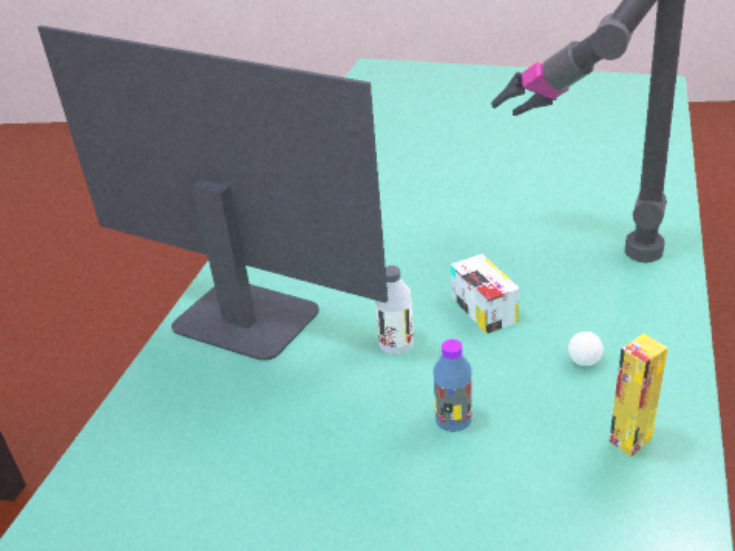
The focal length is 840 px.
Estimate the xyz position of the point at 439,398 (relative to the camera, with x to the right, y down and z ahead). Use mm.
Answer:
(107, 183, 1236)

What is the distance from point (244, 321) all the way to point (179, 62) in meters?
0.451

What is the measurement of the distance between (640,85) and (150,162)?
1.441m

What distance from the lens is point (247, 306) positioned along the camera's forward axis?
147.9cm

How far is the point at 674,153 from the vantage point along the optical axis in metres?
1.942

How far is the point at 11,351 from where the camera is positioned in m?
2.524

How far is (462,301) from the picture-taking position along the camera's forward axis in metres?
1.499

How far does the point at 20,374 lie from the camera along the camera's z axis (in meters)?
2.435

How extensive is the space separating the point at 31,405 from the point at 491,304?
1.450 m

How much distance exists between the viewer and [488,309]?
141.5 centimetres

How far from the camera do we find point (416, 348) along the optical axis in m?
1.431

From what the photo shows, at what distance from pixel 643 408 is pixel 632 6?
63.1cm

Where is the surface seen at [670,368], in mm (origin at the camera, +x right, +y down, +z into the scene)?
(499, 153, 1333)

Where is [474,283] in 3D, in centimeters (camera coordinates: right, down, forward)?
(18.6, 1.3, 144.2)

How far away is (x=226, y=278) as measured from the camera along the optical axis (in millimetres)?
1450

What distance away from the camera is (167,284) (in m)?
2.741
